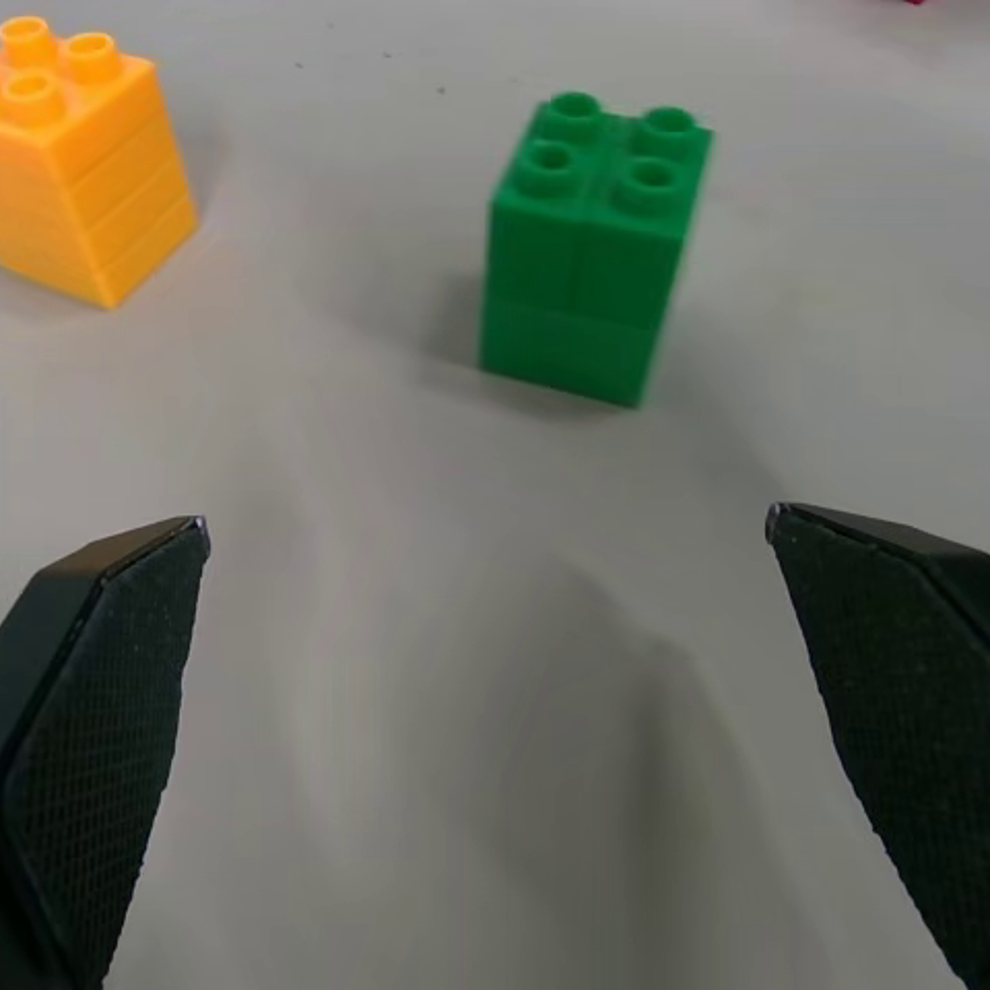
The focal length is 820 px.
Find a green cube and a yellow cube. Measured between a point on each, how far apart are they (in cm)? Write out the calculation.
Green cube: pixel (595, 248), depth ≈ 13.2 cm
Yellow cube: pixel (60, 178), depth ≈ 15.1 cm
Difference across the image ≈ 9.8 cm
Depth difference = 15.1 − 13.2 = 1.9 cm
Straight-line distance = √(difference across the image² + depth difference²) = √(9.8² + 1.9²) = 10.0 cm
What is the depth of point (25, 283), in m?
0.184
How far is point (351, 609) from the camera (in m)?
0.128
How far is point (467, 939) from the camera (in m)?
0.101
